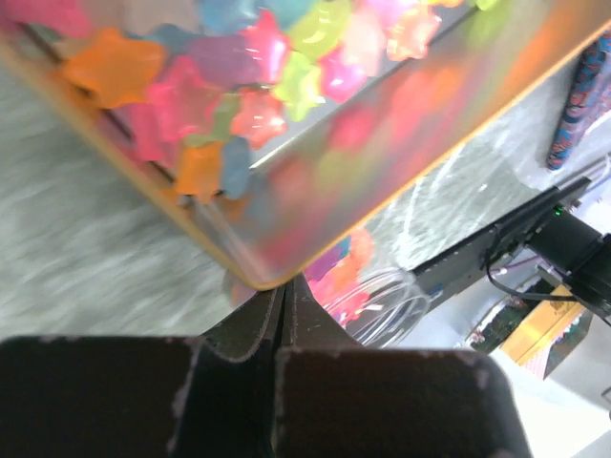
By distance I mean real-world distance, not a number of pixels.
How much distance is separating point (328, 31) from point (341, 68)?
1.3 centimetres

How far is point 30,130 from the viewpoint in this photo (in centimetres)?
9.5

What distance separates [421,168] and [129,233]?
105 millimetres

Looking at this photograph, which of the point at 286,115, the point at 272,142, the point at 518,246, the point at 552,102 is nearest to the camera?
the point at 286,115

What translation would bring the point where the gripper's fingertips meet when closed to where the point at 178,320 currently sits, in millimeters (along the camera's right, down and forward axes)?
(-56, 26, 35)

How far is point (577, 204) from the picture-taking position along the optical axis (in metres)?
0.522

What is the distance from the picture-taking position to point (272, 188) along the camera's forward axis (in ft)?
0.452

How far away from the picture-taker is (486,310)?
778mm

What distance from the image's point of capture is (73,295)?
0.137 metres

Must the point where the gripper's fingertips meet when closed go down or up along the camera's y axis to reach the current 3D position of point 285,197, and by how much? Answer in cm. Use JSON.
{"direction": "up", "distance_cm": 3.0}

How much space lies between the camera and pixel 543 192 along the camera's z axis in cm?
43.0

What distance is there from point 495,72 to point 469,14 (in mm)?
35

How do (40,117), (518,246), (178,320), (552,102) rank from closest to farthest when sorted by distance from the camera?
(40,117)
(178,320)
(552,102)
(518,246)

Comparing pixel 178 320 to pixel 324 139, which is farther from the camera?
pixel 178 320

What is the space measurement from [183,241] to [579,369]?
104.8 cm

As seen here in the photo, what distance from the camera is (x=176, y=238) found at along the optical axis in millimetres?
148

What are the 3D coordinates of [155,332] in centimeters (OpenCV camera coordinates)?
(-7.2, 4.9, 18.0)

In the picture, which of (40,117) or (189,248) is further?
(189,248)

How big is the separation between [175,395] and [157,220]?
0.115 m

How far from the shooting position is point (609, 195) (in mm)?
665

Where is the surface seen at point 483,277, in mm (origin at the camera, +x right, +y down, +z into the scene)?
(249, 64, 517)

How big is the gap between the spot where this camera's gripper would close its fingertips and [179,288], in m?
0.055

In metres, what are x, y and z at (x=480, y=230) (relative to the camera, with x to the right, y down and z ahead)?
(0.187, -0.001, 0.394)

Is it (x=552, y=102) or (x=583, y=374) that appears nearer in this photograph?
(x=552, y=102)

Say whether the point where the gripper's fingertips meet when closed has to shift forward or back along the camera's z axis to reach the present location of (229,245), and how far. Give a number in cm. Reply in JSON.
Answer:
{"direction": "back", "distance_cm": 2.9}

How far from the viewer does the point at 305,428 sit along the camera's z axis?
0.096ft

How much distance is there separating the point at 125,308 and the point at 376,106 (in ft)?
0.434
